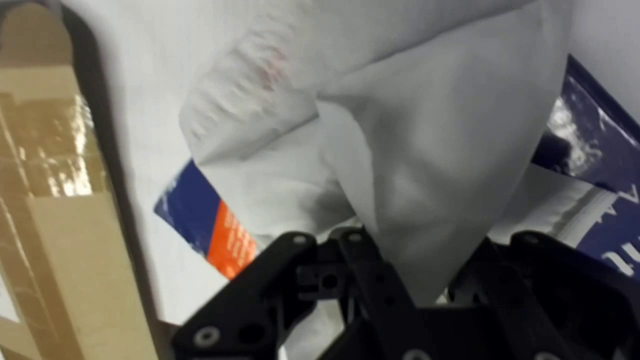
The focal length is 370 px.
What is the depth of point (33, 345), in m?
0.25
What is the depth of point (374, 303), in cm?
8.5
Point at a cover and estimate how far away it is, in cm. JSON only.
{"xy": [184, 202], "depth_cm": 18.9}
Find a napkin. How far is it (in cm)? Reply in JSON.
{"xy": [439, 125], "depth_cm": 13.3}
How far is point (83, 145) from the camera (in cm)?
17.0
